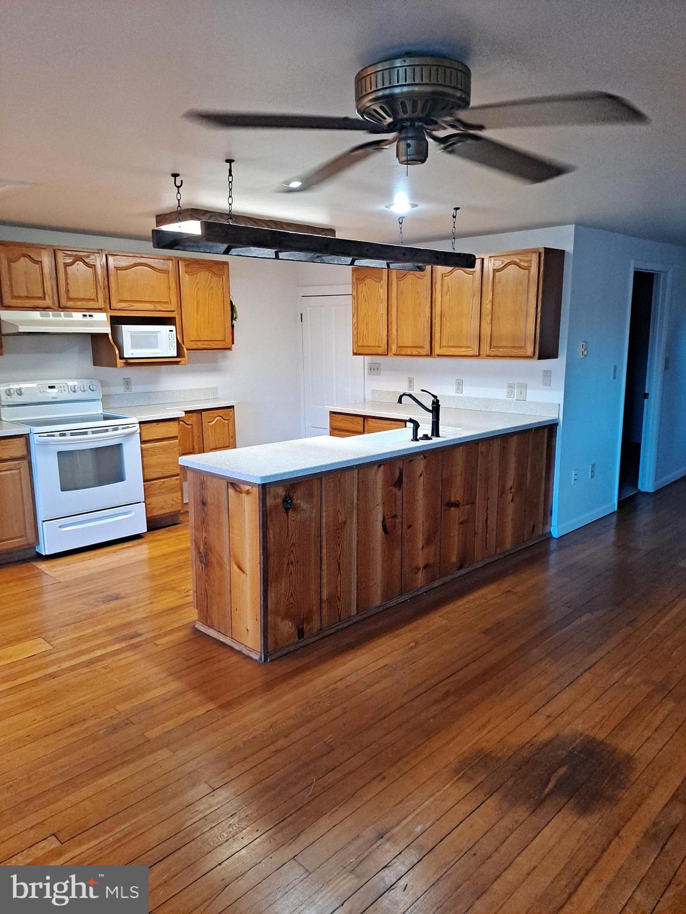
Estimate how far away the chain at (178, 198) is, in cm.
316.9
